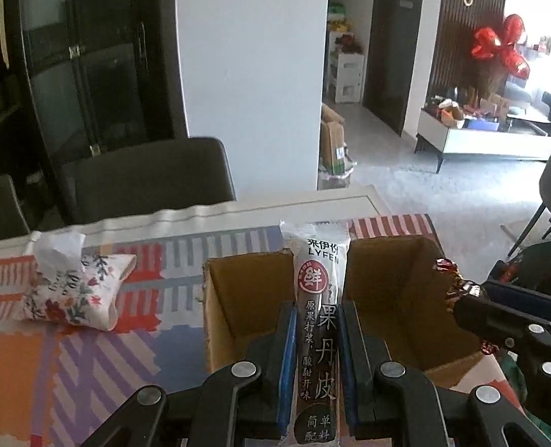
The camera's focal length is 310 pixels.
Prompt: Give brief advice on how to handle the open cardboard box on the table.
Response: Lift from underneath; avoid crushing the sides.

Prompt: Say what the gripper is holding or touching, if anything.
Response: The gripper is holding a long, narrow packet with a shiny wrapper and pictures of dark red fruit on it.

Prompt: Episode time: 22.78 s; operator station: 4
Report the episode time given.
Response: The episode time is 22.78 s.

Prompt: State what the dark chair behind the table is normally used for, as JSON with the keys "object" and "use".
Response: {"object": "chair", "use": "sitting"}

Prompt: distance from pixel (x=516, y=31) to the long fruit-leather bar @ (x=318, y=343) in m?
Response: 2.870

